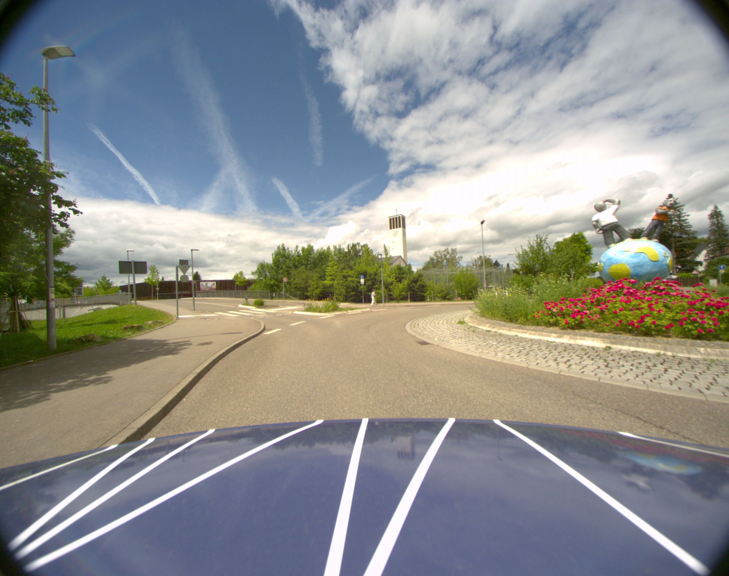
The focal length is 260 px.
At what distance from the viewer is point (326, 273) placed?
33.5 metres

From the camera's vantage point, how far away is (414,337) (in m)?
8.78

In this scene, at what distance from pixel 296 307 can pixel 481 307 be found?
1829 centimetres

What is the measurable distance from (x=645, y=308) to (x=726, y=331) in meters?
1.27

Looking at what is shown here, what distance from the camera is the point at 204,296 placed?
160 ft

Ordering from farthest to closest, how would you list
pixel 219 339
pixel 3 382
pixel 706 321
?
pixel 219 339 → pixel 706 321 → pixel 3 382

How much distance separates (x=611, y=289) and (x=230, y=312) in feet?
76.4

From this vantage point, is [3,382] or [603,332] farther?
[603,332]

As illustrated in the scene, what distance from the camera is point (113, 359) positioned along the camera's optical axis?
6.57 meters

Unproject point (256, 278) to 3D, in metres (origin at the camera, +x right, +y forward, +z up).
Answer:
(-17.55, 40.90, 2.03)

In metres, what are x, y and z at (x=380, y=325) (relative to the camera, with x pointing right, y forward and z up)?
(0.68, 12.12, -1.65)

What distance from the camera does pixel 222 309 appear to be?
77.0 feet

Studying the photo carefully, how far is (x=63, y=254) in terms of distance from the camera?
558 inches

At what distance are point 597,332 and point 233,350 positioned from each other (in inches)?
393

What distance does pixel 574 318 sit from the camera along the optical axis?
722 centimetres

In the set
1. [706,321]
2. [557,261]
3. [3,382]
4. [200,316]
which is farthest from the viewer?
[557,261]

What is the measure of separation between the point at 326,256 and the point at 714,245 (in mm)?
96615

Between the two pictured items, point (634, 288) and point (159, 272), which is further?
point (159, 272)

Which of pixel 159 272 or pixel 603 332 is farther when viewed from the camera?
pixel 159 272

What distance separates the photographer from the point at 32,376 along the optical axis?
5.29m

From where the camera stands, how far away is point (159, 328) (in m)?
12.2

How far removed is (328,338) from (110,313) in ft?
76.8

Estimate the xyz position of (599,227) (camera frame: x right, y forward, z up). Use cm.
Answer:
(912, 999, 245)
